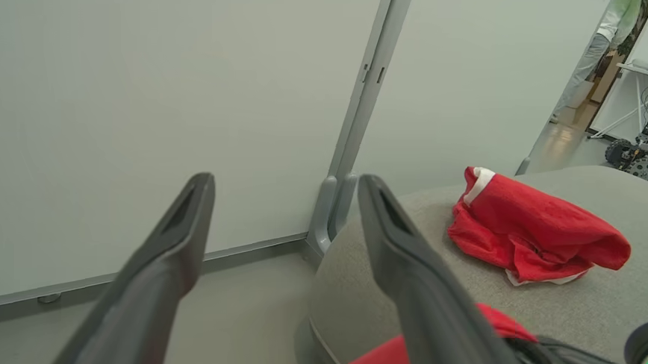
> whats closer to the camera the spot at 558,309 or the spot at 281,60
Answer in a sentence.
It looks like the spot at 558,309 is nearer.
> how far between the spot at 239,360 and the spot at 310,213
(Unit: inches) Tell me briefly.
Around 14.1 inches, point to point.
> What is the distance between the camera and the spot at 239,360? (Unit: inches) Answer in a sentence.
It's 25.0 inches away.
